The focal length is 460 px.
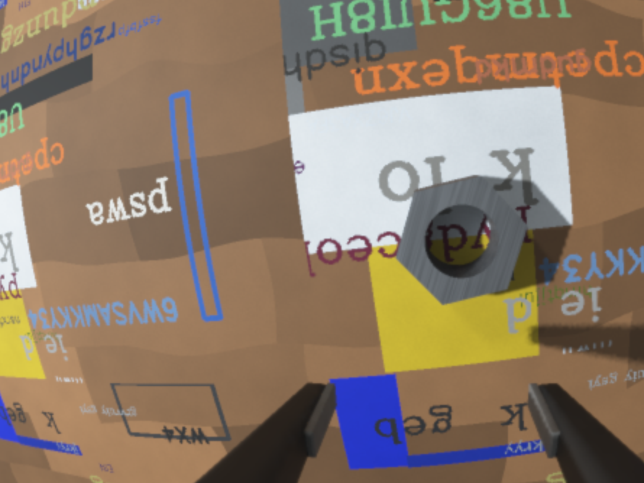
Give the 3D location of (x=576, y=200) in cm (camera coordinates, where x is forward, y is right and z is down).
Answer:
(14.8, 9.3, -1.6)

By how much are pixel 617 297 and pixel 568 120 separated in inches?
2.85

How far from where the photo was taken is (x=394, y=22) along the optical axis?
0.503 feet

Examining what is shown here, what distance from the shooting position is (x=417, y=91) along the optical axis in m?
0.155

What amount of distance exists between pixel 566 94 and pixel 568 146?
0.065 feet

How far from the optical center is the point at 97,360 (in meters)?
0.209

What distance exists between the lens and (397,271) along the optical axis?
16.8 centimetres

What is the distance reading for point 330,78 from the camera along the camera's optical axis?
162 mm

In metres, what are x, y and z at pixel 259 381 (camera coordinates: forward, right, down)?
(0.189, -0.028, 0.059)

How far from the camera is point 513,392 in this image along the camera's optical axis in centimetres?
16.5

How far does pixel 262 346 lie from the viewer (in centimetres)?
18.5

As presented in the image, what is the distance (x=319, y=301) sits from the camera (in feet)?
0.579

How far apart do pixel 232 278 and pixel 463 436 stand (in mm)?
116
